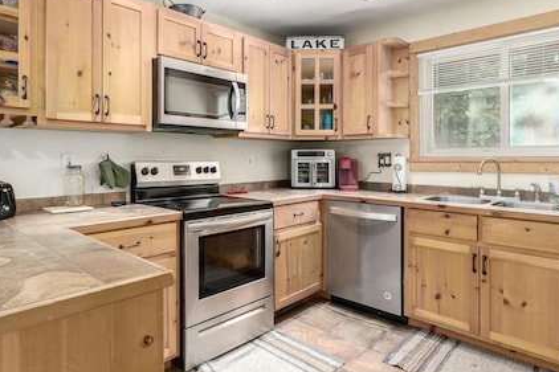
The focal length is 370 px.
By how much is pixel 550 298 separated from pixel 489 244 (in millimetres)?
381

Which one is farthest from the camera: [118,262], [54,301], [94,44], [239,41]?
[239,41]

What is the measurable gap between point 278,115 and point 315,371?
1929 millimetres

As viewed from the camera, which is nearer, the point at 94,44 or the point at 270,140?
the point at 94,44

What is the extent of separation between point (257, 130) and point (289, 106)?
474 mm

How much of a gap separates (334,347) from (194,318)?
95 cm

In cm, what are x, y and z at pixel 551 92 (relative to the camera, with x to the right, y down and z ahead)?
(186, -67, 281)

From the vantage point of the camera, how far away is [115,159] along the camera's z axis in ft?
7.79

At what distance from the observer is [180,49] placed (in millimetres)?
2358

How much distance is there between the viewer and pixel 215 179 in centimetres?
289

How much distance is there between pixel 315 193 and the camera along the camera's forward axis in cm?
315

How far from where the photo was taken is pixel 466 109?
314cm

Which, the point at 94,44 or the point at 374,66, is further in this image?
the point at 374,66

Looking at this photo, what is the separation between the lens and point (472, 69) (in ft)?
10.1

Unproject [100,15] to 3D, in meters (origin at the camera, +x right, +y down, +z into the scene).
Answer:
(-1.03, -0.98, 1.92)

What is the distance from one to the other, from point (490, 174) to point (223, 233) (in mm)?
2089

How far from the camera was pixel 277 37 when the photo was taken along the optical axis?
3.61 meters

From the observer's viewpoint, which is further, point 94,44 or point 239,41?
point 239,41

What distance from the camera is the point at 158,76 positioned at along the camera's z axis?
7.16 ft

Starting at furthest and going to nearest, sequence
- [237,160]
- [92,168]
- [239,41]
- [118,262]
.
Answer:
1. [237,160]
2. [239,41]
3. [92,168]
4. [118,262]

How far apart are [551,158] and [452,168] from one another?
601mm

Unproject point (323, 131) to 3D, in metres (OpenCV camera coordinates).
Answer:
(0.38, -0.49, 3.34)

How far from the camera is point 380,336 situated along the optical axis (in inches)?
106
